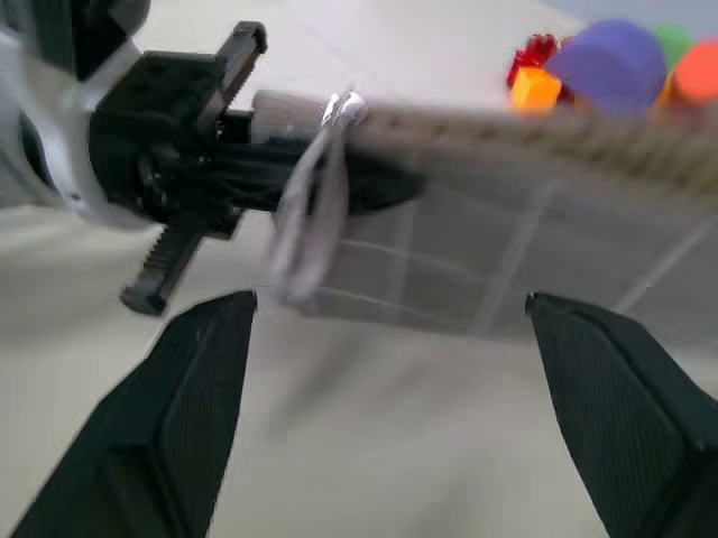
Query: Which sits closer to the camera, the point at (609, 63) or the point at (141, 113), in this frame?
Result: Going with the point at (141, 113).
Query: Depth of the point at (626, 43) from the viewer?
Result: 36.3 centimetres.
Query: which is nearer, the point at (42, 74) or the point at (202, 461)
Result: Pretty sure it's the point at (202, 461).
Query: If you measured from the camera, would the point at (77, 39) or the point at (392, 425) be closer?
Result: The nearer one is the point at (77, 39).
